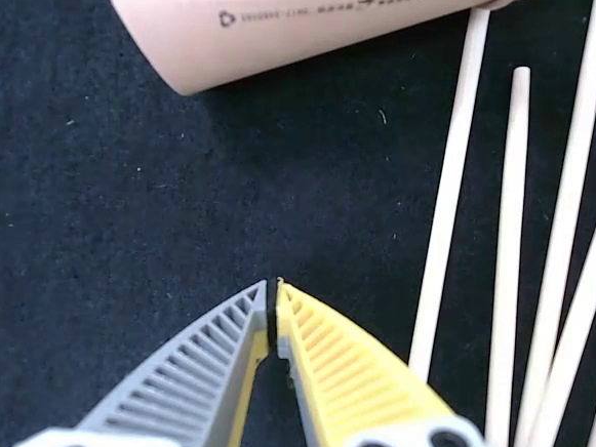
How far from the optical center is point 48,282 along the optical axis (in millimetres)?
134

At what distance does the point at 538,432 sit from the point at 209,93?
0.13 metres

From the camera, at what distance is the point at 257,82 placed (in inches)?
5.46

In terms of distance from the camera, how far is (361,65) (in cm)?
13.9

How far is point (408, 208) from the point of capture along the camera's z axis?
13.6 centimetres

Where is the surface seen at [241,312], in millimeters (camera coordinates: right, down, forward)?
(-14, 21, 112)

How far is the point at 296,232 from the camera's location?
0.444 ft

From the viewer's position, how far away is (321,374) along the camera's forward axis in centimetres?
9.1

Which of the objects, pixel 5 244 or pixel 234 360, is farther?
pixel 5 244

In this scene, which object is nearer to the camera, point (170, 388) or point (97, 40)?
point (170, 388)

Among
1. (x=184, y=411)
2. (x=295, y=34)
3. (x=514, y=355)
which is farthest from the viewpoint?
(x=514, y=355)

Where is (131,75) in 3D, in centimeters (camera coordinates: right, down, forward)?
(-4.9, -4.4, 13.9)

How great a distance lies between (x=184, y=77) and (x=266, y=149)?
0.111ft

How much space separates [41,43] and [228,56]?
6.9 centimetres

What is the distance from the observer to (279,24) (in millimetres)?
102

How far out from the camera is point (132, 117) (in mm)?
138

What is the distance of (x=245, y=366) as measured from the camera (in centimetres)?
10.4

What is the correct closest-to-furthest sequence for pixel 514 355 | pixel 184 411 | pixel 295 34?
pixel 184 411
pixel 295 34
pixel 514 355

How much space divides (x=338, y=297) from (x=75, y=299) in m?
0.07

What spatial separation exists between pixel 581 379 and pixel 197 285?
11.3 centimetres

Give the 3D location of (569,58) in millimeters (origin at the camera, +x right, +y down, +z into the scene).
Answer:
(81, -49, 139)

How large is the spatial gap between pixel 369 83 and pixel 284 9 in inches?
1.82

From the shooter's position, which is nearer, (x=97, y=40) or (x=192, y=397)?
(x=192, y=397)
